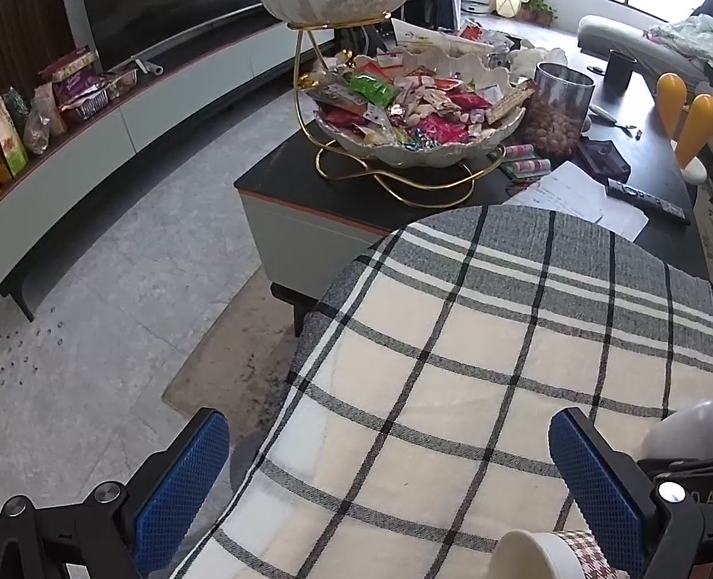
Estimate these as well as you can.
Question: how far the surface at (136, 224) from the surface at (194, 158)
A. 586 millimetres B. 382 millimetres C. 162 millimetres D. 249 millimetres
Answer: B

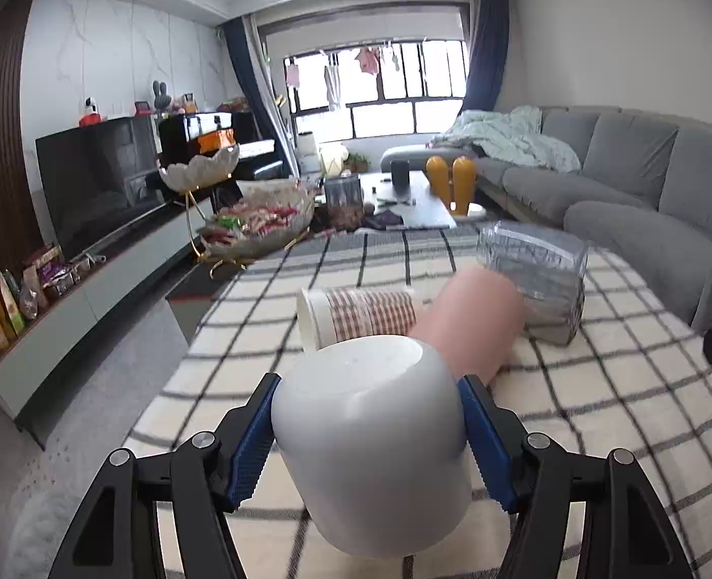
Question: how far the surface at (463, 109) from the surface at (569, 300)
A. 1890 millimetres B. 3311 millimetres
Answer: B

